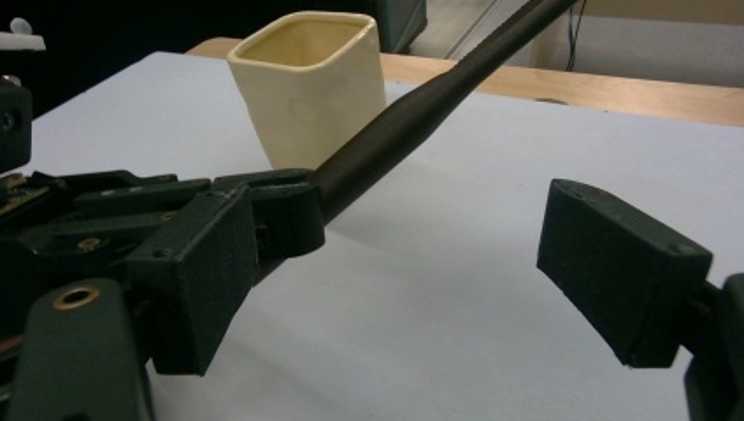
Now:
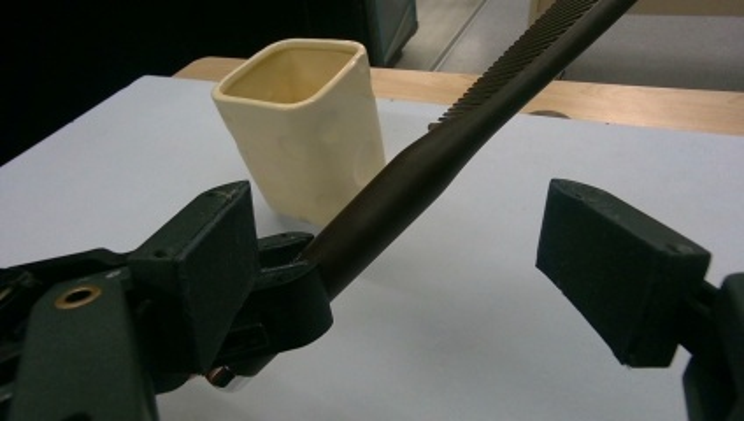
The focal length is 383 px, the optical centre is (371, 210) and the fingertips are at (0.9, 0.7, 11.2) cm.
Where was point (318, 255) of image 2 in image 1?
[317, 180]
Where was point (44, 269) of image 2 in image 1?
[76, 181]
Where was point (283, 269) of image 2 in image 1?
[287, 187]
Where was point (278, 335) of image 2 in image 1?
[279, 243]
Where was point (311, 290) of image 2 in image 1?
[310, 208]
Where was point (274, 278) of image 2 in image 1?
[279, 192]
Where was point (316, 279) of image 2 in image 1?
[315, 200]
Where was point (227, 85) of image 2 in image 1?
[242, 49]
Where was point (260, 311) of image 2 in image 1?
[265, 218]
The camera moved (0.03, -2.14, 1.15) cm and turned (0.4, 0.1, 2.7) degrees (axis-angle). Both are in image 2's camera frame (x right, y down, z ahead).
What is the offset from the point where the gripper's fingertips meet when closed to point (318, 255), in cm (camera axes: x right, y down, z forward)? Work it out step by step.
Same point in image 1: (317, 180)
Lens distortion: small
Without the rotation = (317, 180) rotated by (-0.4, -0.1, -2.7) degrees = (315, 185)
Disparity in y = 185 - 255 = -70 px
Pixels from centre = 185 - 210 = -25 px
Depth = (focal length · move down - pixels from centre · move ahead) / disparity = (383 · (-2.14) - (-25) · 1.15) / (-70) = (-819.62 - (-28.75)) / (-70) = -790.87 / (-70) = 11.3 cm
Right of the camera = (x - centre x) · depth / focal length = (318 - 371) · 11.3 / 383 = -1.6 cm
Down from the camera = (y - centre y) · depth / focal length = (255 - 210) · 11.3 / 383 = 1.3 cm
From the fingertips = (right, down, depth) - fingertips = (-1.6, 1.3, 11.3) - (0.9, 0.7, 11.2) = (-2.5, 0.6, 0.1) cm
Between the fingers? maybe
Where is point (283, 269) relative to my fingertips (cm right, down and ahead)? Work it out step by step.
Same point in image 1: (287, 187)
Lens distortion: small
Without the rotation = (287, 187) rotated by (-0.4, -0.1, -2.7) degrees = (285, 194)
Disparity in y = 194 - 269 = -75 px
Pixels from centre = 194 - 210 = -16 px
Depth = (focal length · move down - pixels from centre · move ahead) / disparity = (383 · (-2.14) - (-16) · 1.15) / (-75) = (-819.62 - (-18.4)) / (-75) = -801.22 / (-75) = 10.7 cm
Right of the camera = (x - centre x) · depth / focal length = (283 - 371) · 10.7 / 383 = -2.5 cm
Down from the camera = (y - centre y) · depth / focal length = (269 - 210) · 10.7 / 383 = 1.6 cm
From the fingertips = (right, down, depth) - fingertips = (-2.5, 1.6, 10.7) - (0.9, 0.7, 11.2) = (-3.4, 0.9, -0.5) cm
Between the fingers? maybe
